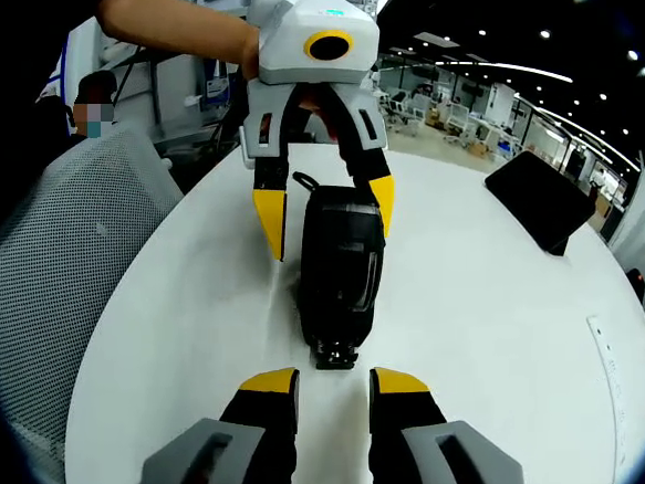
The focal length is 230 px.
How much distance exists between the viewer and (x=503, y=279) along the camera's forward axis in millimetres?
206

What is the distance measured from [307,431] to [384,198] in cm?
16.3

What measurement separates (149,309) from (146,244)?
0.100 m

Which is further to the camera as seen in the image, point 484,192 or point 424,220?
point 484,192

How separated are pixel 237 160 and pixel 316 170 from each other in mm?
155

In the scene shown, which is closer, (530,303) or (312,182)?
(530,303)

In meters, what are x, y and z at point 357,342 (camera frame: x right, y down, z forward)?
(0.021, 0.060, 0.131)

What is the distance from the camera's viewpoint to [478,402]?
11.1cm

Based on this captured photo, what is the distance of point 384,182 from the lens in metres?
0.161

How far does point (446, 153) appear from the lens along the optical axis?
9.258 ft

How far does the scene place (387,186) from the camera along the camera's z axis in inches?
6.35

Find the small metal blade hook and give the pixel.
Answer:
(334, 355)

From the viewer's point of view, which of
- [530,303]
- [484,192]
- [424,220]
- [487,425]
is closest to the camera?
[487,425]

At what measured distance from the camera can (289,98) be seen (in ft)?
0.472

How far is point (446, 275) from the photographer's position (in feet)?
0.677

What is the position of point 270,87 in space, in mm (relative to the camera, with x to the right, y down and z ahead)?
(-39, -112, 141)

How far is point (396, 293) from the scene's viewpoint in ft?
0.619

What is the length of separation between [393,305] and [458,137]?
436.8 cm
